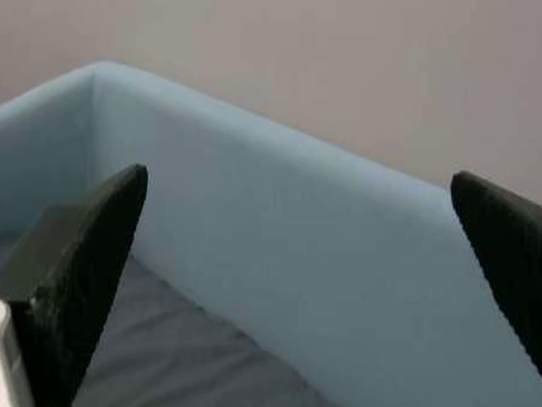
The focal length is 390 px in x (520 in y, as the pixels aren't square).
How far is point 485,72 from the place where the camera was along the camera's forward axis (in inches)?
29.59

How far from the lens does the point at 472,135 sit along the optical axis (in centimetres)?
78.4

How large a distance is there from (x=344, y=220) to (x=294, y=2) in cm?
42.7

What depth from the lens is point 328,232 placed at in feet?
2.625

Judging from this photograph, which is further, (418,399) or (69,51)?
(69,51)

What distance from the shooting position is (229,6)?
39.59 inches

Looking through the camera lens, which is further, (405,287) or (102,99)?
(102,99)

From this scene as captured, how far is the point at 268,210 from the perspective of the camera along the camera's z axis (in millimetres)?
862

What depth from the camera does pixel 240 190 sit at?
88.8 cm

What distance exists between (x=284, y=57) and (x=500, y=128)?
0.492 m

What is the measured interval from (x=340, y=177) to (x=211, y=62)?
48.1 centimetres

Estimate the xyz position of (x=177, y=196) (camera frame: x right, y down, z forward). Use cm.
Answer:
(-23.8, -1.4, 97.7)

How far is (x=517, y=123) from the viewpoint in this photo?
0.743 metres

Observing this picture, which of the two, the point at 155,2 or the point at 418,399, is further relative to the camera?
the point at 155,2

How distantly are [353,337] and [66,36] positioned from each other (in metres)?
1.182

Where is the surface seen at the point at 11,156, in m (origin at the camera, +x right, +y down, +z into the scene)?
(-0.606, -0.082, 0.885)

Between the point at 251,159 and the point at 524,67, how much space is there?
0.556 metres

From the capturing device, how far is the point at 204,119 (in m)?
0.920

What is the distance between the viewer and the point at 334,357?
825mm

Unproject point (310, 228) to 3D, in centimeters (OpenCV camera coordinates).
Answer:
(8.3, 3.9, 81.9)

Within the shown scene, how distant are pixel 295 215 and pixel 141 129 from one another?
0.459 metres
